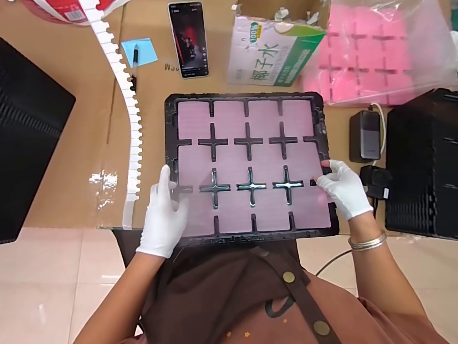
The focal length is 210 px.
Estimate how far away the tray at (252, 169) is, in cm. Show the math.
Edge pixels: (165, 156), (329, 156)
Actual size across the line of sight: about 36.6 cm
Size in the image = 329 - 165 = 164 px
Depth = focal length * actual size / size in the image = 210 * 36.6 / 164 = 46.9 cm
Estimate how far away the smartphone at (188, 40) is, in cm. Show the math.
Edge pixels: (184, 1), (192, 78)
Actual size across the line of sight: about 18.9 cm
Size in the image = sqrt((192 - 184)^2 + (78 - 1)^2) = 77 px
Depth = focal length * actual size / size in the image = 210 * 18.9 / 77 = 51.5 cm
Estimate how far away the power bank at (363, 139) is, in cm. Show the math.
Edge pixels: (365, 110), (364, 163)
Actual size across the line of sight: about 14.3 cm
Size in the image = sqrt((365 - 364)^2 + (163 - 110)^2) = 53 px
Depth = focal length * actual size / size in the image = 210 * 14.3 / 53 = 56.7 cm
